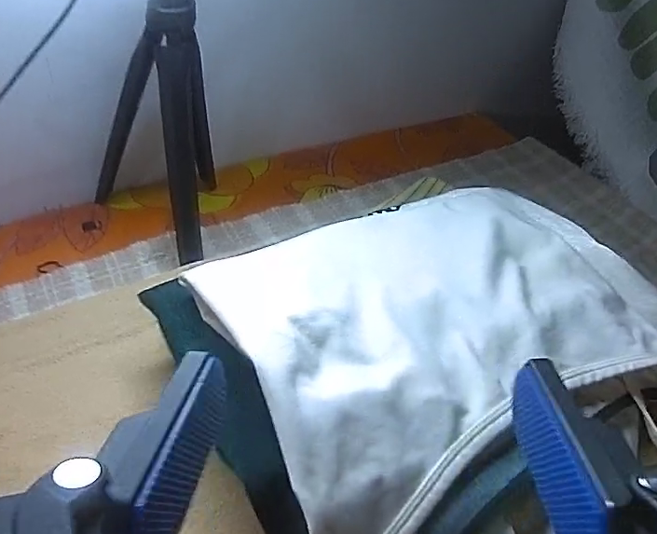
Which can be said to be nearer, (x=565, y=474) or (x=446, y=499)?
(x=565, y=474)

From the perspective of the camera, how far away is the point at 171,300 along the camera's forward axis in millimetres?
302

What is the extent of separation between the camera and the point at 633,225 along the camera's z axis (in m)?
0.535

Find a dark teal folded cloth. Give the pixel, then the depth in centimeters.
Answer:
(259, 431), 24.2 centimeters

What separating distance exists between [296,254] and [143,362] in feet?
0.370

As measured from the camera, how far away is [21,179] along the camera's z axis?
1.243ft

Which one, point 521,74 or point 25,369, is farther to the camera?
point 521,74

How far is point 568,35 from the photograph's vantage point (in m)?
0.597

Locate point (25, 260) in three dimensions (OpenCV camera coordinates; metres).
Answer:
(-0.222, 0.000, 0.376)

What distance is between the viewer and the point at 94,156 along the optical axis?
40.7cm

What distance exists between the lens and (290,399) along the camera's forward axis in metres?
0.236

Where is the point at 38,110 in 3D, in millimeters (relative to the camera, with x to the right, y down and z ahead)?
(-206, -104, 353)

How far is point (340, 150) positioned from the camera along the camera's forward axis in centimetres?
55.8

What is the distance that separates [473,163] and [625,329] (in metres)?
0.310

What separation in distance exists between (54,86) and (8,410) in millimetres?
216

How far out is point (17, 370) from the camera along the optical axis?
0.995 feet

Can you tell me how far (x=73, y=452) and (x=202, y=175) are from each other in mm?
253

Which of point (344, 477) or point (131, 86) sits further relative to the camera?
point (131, 86)
